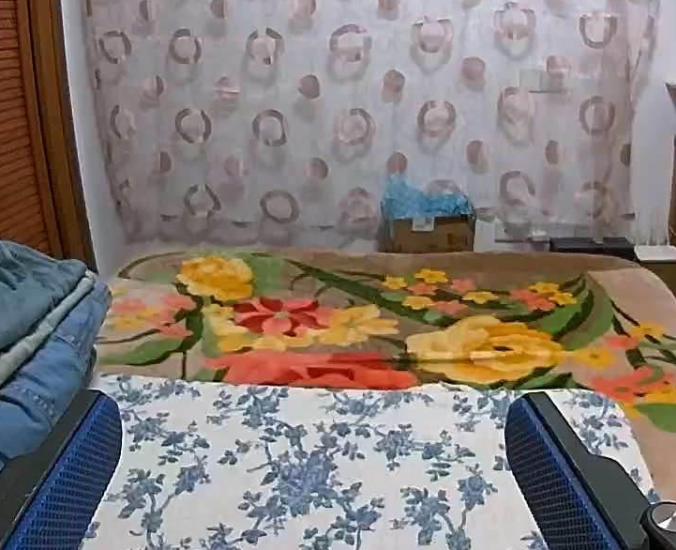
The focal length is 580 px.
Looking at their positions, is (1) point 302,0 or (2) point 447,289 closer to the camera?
(2) point 447,289

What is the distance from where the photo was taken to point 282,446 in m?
0.478

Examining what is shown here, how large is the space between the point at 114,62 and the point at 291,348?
5.383 feet

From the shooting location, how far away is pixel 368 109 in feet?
6.950

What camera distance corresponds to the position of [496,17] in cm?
193.1

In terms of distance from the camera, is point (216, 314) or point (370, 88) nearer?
point (216, 314)

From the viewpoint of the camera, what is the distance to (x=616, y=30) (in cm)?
185.5

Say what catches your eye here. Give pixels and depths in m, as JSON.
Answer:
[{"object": "cardboard box", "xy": [431, 226], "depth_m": 1.968}]

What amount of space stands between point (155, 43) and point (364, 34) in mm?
815

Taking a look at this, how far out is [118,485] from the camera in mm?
430

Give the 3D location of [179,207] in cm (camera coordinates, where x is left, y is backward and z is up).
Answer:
(63.9, -236.3, 27.0)

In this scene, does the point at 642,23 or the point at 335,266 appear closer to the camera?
the point at 335,266

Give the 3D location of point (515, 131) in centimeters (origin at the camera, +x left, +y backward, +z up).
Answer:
(-64.0, -205.1, 50.7)

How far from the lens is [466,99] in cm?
204.7

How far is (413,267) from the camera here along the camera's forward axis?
150.5 cm

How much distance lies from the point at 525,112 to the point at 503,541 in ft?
6.251

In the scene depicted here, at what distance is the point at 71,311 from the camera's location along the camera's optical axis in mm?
541

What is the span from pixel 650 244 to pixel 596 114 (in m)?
0.544
